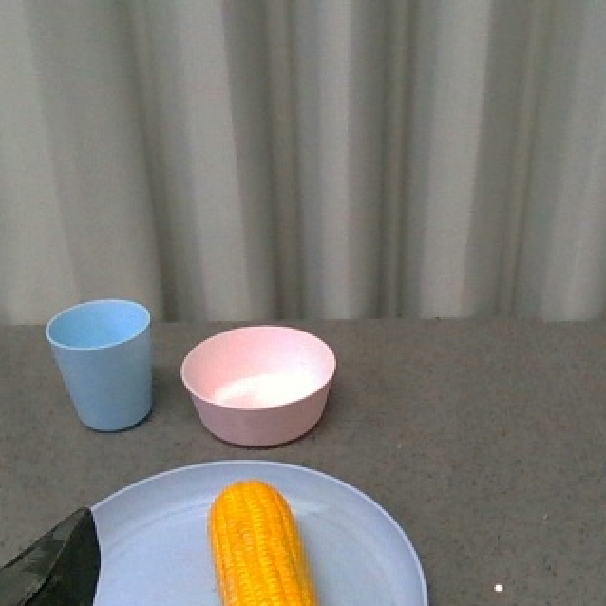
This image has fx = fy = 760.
Depth estimate for the corn located at (x=266, y=591), please. Roughly is fine. Close to 38 cm.
Planning a pinch grasp: is the cup located at (x=94, y=369) narrower than the 4.6 cm finger gap? Nope.
Give me a length estimate for the cup located at (x=94, y=369). Roughly is fine. Roughly 10 cm at its longest.
Checking: how far is the cup located at (x=94, y=369) from my camera right now? Roughly is fine. The depth is 55 cm.
